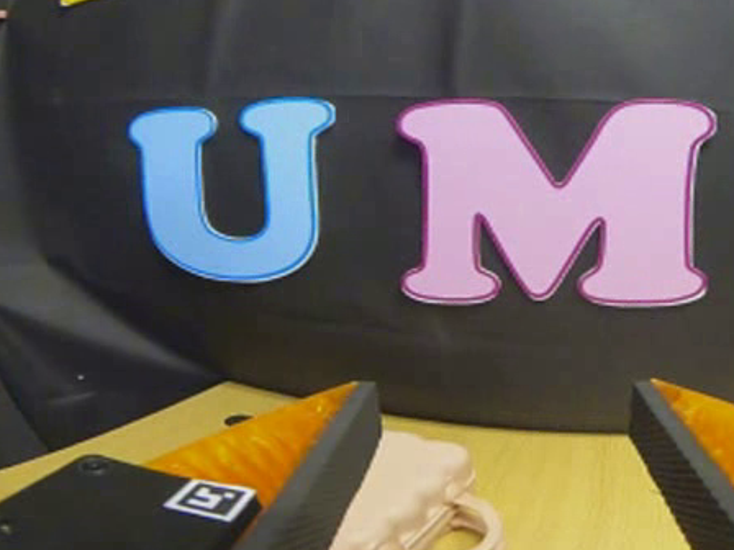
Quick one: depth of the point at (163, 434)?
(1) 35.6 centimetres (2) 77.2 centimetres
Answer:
2
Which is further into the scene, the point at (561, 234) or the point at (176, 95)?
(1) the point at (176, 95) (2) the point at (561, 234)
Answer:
1
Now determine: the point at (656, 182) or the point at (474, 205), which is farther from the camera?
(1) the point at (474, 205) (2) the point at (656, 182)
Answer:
1
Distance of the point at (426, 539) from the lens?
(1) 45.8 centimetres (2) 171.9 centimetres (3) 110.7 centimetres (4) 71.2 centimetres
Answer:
1
